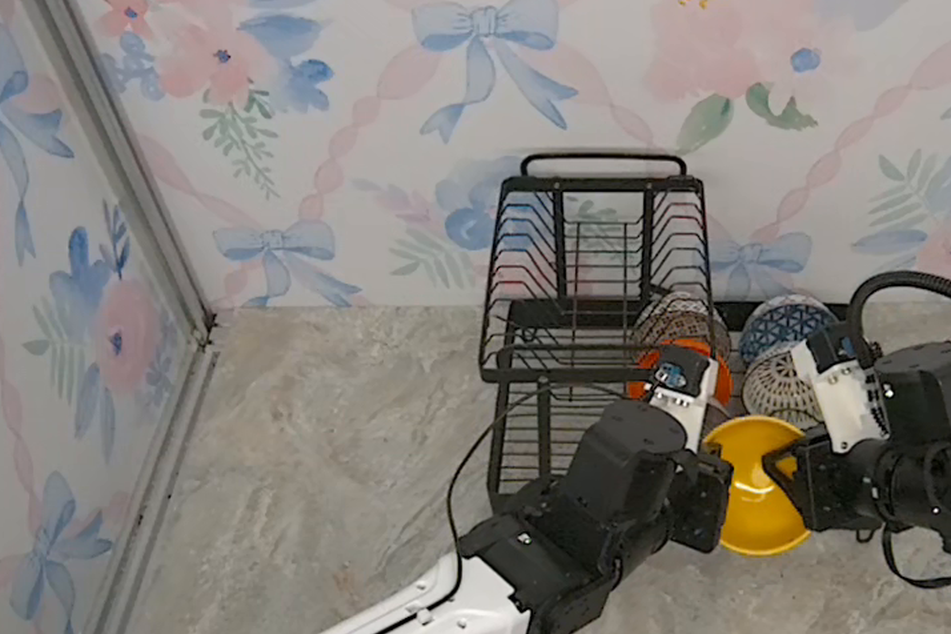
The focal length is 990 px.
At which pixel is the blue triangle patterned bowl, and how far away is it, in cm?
(791, 320), 115.5 cm
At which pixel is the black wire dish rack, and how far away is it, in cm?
(600, 255), 120.5 cm
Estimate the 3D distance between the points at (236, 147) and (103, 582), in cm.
48.7
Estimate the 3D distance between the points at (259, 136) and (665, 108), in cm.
43.8
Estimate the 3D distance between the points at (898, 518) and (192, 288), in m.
0.906
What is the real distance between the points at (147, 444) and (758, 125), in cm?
79.2
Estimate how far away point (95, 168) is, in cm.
105.1
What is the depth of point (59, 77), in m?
0.969
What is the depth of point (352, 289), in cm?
124.4
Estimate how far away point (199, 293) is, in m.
1.227
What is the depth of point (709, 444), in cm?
78.7
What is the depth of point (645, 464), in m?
0.607
